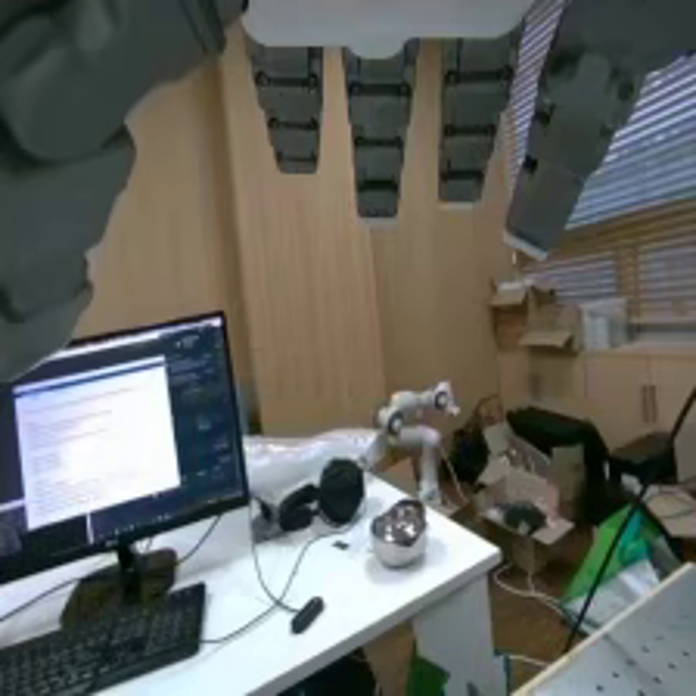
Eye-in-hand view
- Looking at this photo, what's the depth of the desk at pixel <334, 622>, in feet?
- 2.3 feet
- Is the monitor at pixel <141, 436> or is point <166, 542> the farther one from the camera?
- Point <166, 542>
- Is point <483, 517> or point <421, 228> the nearer one?
- Point <483, 517>
- How far away does point <452, 312> sit from the point where this was shot, in feet?
- 10.6 feet
- How far apart, point to point, are the monitor at pixel <141, 436> and the desk at pixel <334, 622>, in feet?
- 1.6 feet
- Say how far point <433, 567> is from point <452, 312>. Answer in feet.
- 8.4 feet
- How far is point <452, 278> from me, looking through this camera, in feet?
- 10.6 feet
